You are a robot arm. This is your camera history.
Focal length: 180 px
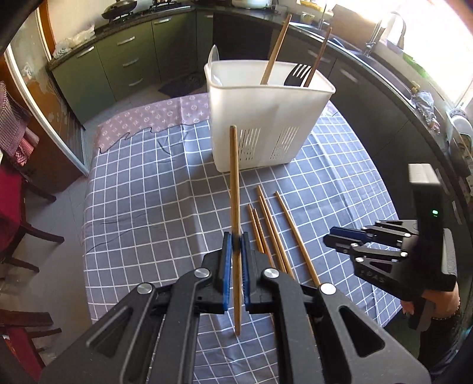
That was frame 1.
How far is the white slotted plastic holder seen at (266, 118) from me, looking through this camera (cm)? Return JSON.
{"answer_cm": 18.6}
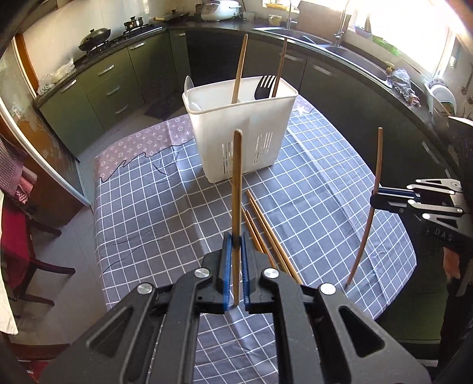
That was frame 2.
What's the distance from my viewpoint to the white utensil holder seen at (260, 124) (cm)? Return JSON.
{"answer_cm": 22.6}
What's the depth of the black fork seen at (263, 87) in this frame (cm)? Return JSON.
{"answer_cm": 23.5}
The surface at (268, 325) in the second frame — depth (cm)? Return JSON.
{"answer_cm": 20.6}
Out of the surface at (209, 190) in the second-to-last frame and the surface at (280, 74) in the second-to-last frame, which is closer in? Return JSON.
{"answer": "surface at (280, 74) in the second-to-last frame"}
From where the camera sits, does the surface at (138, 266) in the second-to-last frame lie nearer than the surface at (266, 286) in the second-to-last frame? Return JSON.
{"answer": false}
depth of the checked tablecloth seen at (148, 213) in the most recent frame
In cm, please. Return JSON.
{"answer_cm": 29.0}
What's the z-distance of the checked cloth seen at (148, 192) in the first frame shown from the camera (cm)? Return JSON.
{"answer_cm": 25.9}
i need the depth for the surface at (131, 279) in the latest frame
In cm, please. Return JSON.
{"answer_cm": 23.4}
